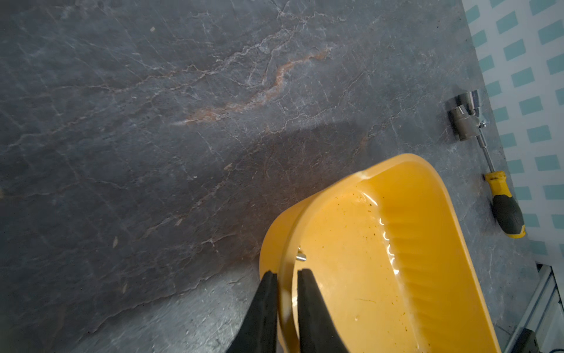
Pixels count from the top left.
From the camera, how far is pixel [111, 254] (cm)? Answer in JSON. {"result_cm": 11.2}
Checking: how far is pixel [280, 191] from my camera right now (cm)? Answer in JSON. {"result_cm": 16.6}
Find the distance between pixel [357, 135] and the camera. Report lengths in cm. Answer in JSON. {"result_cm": 22.0}
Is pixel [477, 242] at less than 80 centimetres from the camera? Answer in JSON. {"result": true}
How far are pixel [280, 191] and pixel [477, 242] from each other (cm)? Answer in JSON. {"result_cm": 34.9}
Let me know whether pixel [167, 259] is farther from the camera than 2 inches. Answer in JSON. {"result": true}
